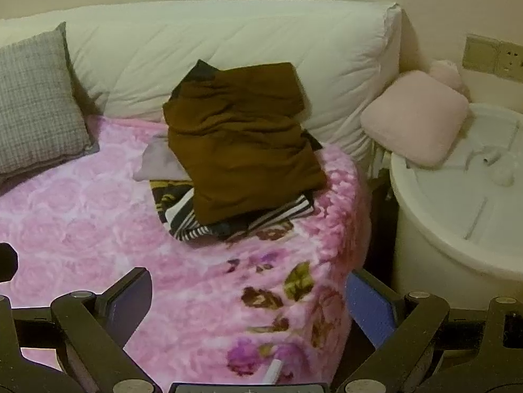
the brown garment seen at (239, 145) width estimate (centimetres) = 24.2
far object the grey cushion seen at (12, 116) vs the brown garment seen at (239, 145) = grey cushion
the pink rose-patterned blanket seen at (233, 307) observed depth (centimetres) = 59.2
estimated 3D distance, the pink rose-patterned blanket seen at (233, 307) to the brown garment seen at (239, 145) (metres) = 0.300
